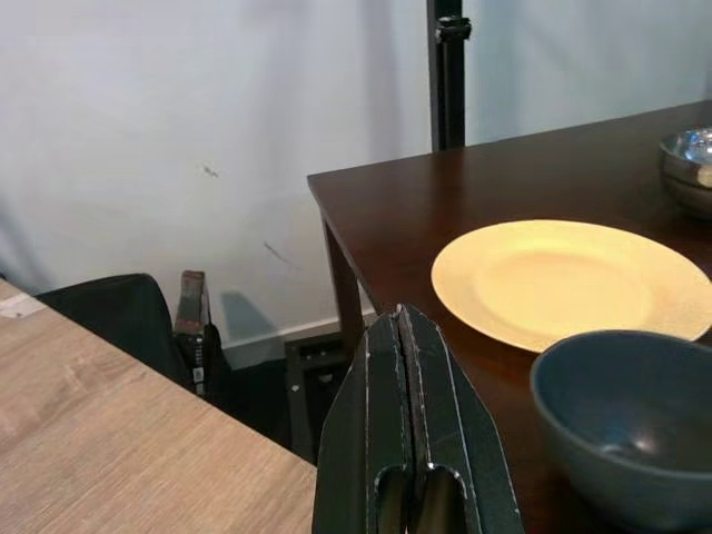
Of the two, the spot at pixel 299,495 and the spot at pixel 197,314, which one is farther back? Use a full sentence.

Comparing how far the spot at pixel 299,495 and the spot at pixel 197,314 are from the camera, the farther is the spot at pixel 197,314.

Can you tell me which is farther away, the spot at pixel 690,147 or the spot at pixel 90,502? Use a full sentence.

Comparing the spot at pixel 90,502 and the spot at pixel 690,147, the more distant object is the spot at pixel 690,147.

Could you estimate how far the spot at pixel 424,462 is from the camera, in centimetres? No need to be exact. Use a full sentence.

The distance from the camera to the spot at pixel 424,462 comes out to 7 centimeters.

Tell me the distance between the spot at pixel 690,147 and the spot at pixel 515,356. [centimetres] No need to be exact. Use a full sentence.

The distance separating the spot at pixel 690,147 and the spot at pixel 515,356 is roughly 35 centimeters.

the depth at the spot at pixel 515,356, in centimetres? No need to be exact. Use a full sentence.

Measured from the camera, the spot at pixel 515,356 is 32 centimeters away.

Check: the spot at pixel 614,332 nearer than 60 centimeters to camera? Answer yes or no.

Yes.

I'd like to know the distance between the spot at pixel 424,462 and the spot at pixel 90,502. [centimetres] No need to be exact. Use a full sentence.

The vector from the spot at pixel 424,462 to the spot at pixel 90,502 has a length of 25 centimeters.

